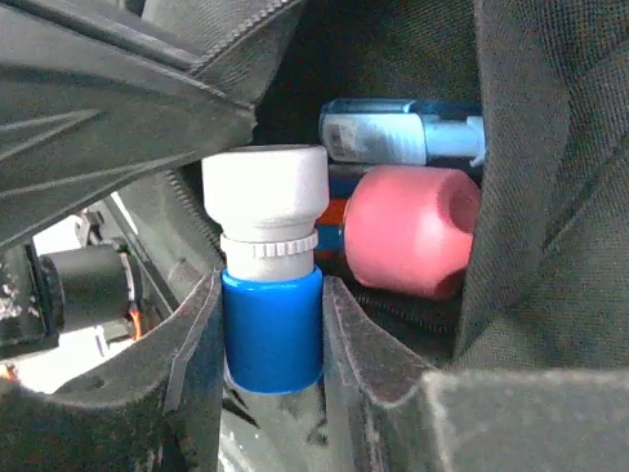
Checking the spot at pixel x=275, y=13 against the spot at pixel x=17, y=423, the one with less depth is the spot at pixel x=17, y=423.
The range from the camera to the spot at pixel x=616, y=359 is 0.140 m.
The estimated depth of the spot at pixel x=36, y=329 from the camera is 0.323 m.
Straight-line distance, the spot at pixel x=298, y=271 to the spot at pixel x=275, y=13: 0.062 m.
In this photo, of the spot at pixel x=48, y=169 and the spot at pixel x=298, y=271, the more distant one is the spot at pixel x=298, y=271.
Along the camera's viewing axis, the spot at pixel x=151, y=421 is 0.064 m out.
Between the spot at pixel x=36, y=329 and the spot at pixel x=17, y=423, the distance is 0.329 m.
